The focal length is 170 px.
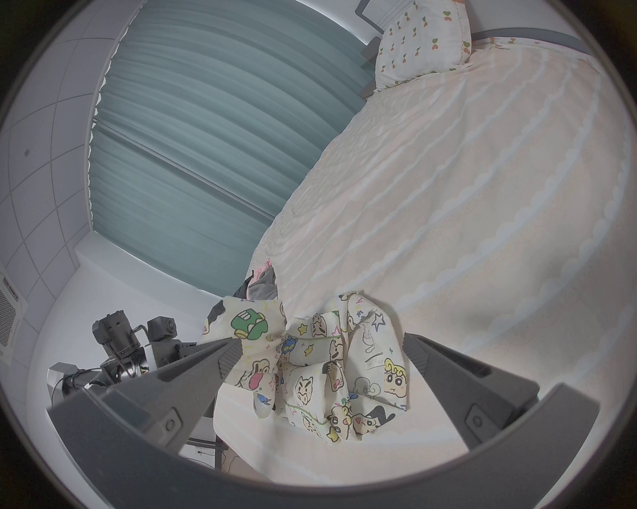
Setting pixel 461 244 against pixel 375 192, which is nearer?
pixel 461 244

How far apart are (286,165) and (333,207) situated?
111.1 cm

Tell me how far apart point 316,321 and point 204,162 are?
1667 mm

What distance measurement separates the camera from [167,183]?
126.4 cm

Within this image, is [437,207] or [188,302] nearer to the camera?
[437,207]

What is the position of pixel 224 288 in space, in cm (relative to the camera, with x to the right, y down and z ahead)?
(-133.5, 48.4, 224.0)

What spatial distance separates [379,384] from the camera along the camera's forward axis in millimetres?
163

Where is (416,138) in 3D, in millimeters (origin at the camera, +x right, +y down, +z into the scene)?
(222, -261, 306)

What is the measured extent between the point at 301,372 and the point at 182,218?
200.9 centimetres

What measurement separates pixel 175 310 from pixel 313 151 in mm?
2551

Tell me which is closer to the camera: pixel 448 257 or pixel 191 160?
pixel 448 257

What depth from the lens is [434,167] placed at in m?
0.239

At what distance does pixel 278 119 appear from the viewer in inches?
43.60

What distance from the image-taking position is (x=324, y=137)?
4.038 feet

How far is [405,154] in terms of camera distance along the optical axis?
1.045ft

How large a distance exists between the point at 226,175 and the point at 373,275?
1.588 m

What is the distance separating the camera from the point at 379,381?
0.543 feet

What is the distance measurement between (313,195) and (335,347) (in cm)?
67.8

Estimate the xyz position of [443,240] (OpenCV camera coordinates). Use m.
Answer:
(0.158, -0.018, 0.186)

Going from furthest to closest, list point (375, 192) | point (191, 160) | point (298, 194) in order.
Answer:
point (191, 160) > point (298, 194) > point (375, 192)

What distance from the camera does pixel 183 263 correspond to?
189.3cm

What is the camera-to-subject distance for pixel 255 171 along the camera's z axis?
1354 millimetres

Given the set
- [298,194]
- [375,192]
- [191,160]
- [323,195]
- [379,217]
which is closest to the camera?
[379,217]
